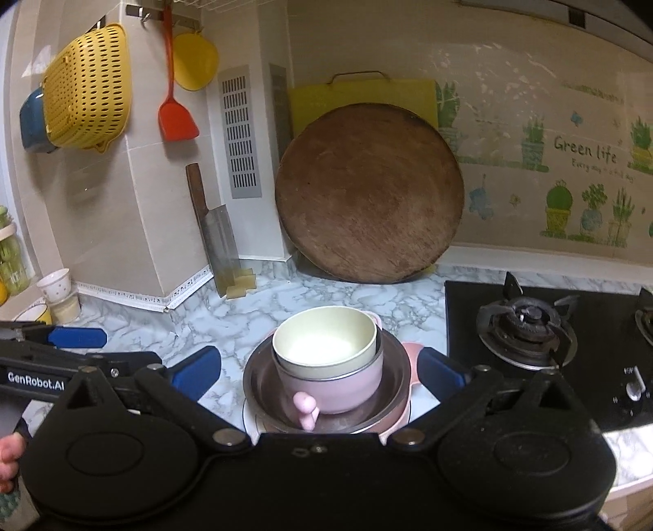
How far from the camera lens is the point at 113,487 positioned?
0.111 feet

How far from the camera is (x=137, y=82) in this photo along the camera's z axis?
1.241 feet

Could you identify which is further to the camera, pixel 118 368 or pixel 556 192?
pixel 556 192

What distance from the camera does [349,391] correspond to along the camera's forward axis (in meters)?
0.286

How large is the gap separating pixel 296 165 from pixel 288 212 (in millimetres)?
103

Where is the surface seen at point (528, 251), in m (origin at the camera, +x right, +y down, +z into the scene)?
(0.518, -0.064, 0.623)

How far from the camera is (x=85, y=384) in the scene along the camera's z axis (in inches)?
2.62

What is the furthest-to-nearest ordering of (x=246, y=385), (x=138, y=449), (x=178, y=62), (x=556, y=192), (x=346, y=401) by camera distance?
(x=556, y=192) → (x=178, y=62) → (x=246, y=385) → (x=346, y=401) → (x=138, y=449)

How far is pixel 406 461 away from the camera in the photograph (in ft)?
0.164

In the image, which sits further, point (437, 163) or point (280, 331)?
point (437, 163)

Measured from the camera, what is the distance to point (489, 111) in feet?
1.713

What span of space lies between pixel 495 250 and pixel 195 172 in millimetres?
704

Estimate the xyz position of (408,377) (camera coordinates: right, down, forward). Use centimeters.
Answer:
(9.5, 10.6, 30.2)

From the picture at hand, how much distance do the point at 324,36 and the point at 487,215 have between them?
57.6cm

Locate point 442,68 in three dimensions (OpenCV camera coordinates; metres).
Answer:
(0.270, -0.461, 0.512)

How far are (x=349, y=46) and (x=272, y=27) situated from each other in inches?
7.18

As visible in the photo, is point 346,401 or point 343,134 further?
point 343,134

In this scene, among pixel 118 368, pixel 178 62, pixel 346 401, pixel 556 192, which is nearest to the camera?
pixel 118 368

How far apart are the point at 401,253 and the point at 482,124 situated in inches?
13.92

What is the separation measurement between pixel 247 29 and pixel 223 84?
0.458 ft

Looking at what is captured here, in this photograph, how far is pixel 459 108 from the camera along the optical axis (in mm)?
544

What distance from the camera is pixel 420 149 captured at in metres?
0.495

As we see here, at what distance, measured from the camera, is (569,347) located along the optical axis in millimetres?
321
